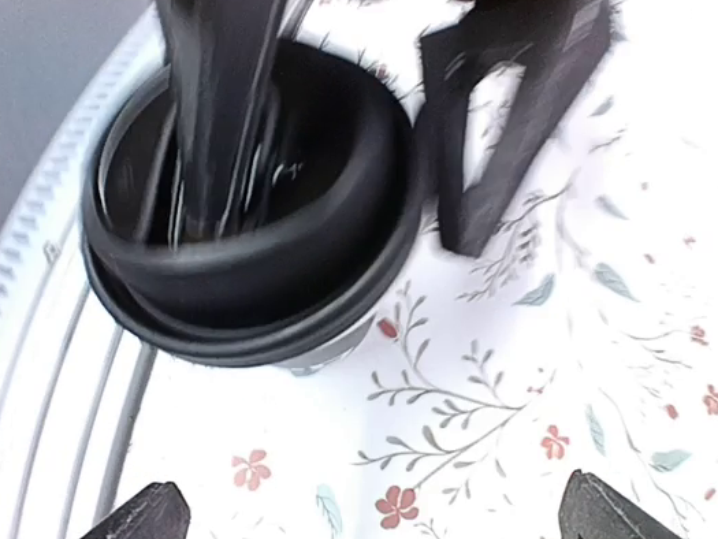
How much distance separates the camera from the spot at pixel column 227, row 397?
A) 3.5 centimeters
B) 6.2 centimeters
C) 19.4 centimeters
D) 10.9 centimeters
C
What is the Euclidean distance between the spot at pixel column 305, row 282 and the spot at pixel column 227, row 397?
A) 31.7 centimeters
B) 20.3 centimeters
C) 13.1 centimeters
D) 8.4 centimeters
C
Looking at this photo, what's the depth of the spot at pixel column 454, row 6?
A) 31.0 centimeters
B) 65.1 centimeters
A
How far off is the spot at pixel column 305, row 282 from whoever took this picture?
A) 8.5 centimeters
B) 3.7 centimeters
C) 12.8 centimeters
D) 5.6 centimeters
A
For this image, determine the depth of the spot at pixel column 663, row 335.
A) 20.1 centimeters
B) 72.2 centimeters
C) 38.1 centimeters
A
